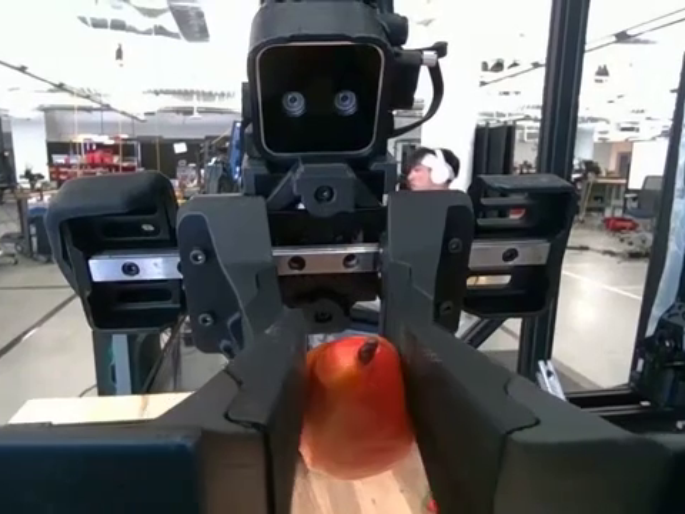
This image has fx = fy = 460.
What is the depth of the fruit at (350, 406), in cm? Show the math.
True size ≈ 3.0 cm
Opposite edges: (338, 340), (363, 477)
Size in pixels = sqrt((363 - 338)^2 + (477 - 340)^2) = 139 px
Depth = focal length * true size / size in pixels = 460 * 3.0 / 139 = 9.9 cm
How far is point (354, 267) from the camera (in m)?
0.17
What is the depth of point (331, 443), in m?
0.09
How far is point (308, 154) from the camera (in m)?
0.17
